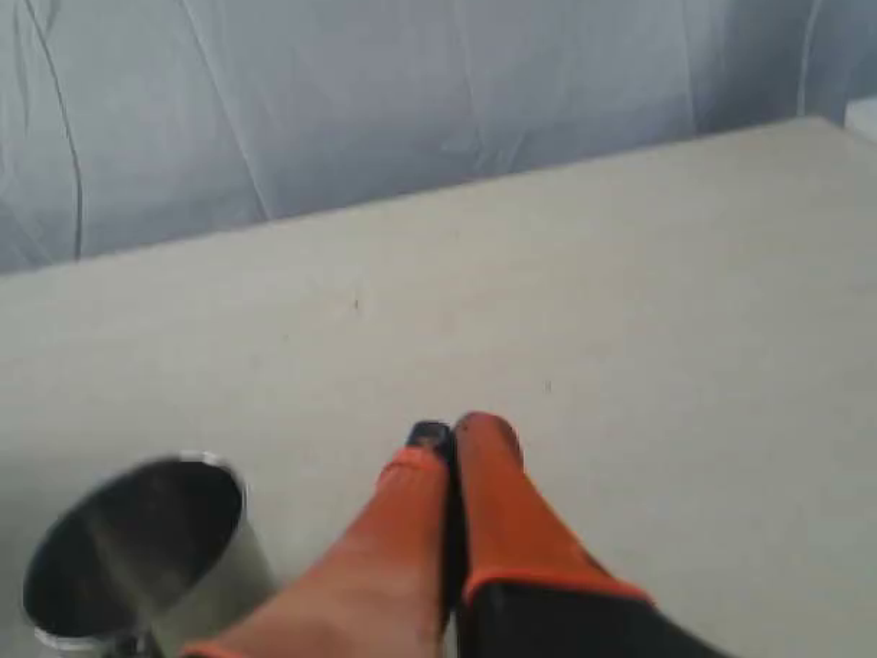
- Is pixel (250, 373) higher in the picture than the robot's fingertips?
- yes
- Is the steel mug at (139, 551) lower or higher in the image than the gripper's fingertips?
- lower
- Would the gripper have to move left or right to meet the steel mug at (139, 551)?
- left
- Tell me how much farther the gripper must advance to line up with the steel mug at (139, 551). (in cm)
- 14.9 cm
